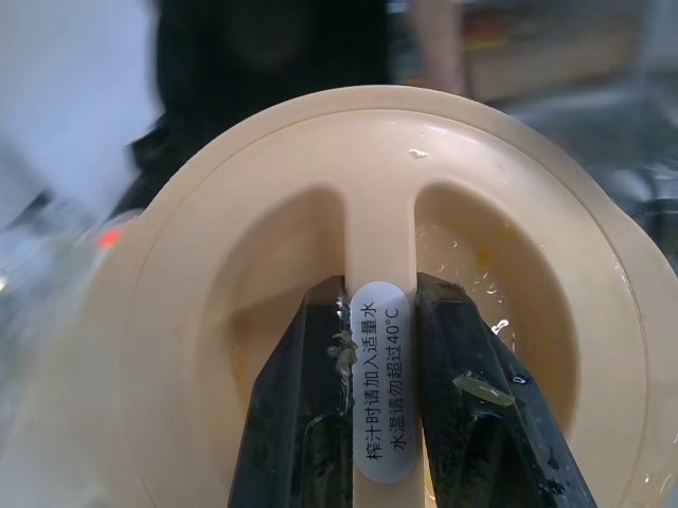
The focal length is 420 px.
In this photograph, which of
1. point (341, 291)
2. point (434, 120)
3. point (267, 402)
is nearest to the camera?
point (267, 402)

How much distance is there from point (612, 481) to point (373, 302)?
0.222 feet

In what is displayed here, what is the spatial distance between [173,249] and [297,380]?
5.2cm

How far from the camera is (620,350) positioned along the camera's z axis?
95 millimetres

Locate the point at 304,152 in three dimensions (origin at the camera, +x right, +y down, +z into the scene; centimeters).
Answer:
(-0.8, -2.6, 10.4)

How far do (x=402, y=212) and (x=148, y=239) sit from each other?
0.197 ft

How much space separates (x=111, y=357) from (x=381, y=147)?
8.0 centimetres

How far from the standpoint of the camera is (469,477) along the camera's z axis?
0.062 m

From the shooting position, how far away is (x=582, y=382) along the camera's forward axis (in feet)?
0.303

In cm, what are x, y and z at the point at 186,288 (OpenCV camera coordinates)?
(-3.5, 0.7, 9.6)

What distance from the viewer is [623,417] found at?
92mm

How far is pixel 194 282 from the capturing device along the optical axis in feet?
0.317

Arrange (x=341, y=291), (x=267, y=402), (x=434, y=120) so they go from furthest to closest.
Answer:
(x=434, y=120) > (x=341, y=291) > (x=267, y=402)

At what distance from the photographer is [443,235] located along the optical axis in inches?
4.47

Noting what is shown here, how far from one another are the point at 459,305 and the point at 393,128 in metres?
0.052

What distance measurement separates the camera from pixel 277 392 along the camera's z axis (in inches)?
2.52

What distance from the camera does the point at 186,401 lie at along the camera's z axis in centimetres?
9.4

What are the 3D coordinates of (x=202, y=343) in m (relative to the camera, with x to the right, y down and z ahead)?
(-0.032, 0.020, 0.098)

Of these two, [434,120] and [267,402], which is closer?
[267,402]

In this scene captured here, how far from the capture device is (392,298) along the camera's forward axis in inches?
3.32

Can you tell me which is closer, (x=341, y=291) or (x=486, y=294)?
(x=341, y=291)

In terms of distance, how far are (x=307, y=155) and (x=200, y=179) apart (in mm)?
28

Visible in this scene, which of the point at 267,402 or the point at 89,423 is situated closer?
the point at 267,402
